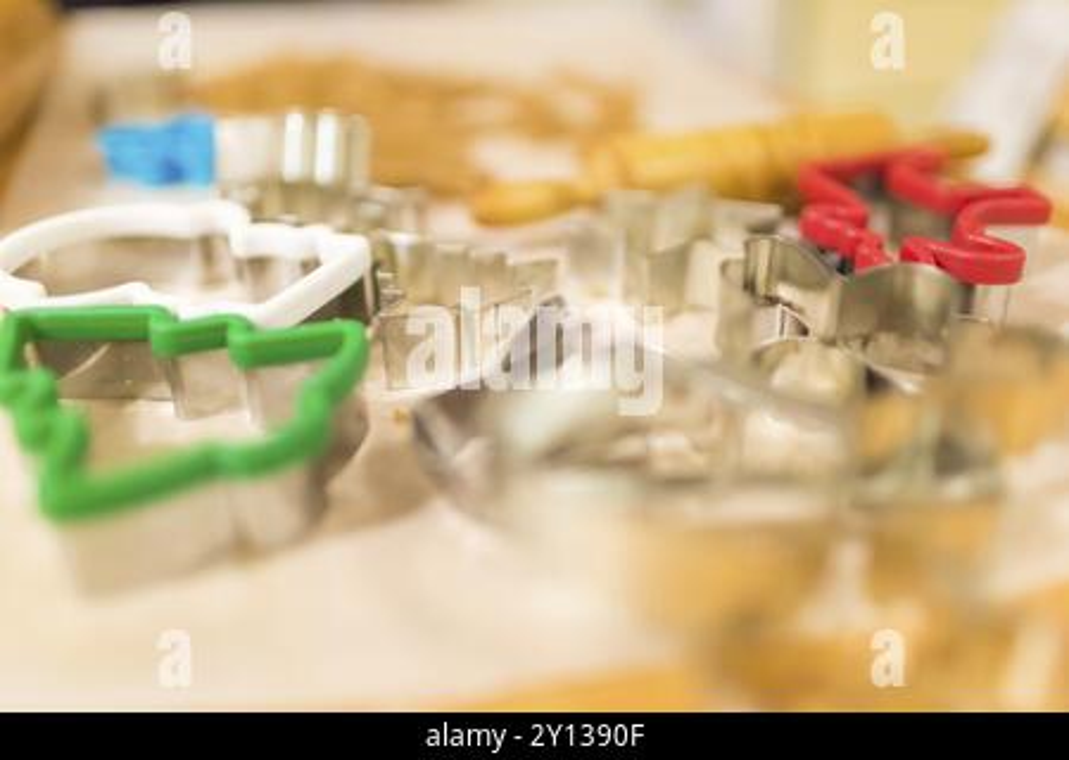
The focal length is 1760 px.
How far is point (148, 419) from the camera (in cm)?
48.5
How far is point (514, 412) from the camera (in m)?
0.454
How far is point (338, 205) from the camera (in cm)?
57.3
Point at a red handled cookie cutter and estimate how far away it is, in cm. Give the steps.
Location: (927, 193)
Endpoints: (799, 191), (1041, 224)
Size in the image = √((1041 - 799)² + (224 - 191)²) = 244 px
Real size ≈ 7.5 cm
Depth = focal length · real size / size in the image = 1760 · 7.5 / 244 = 54.1 cm
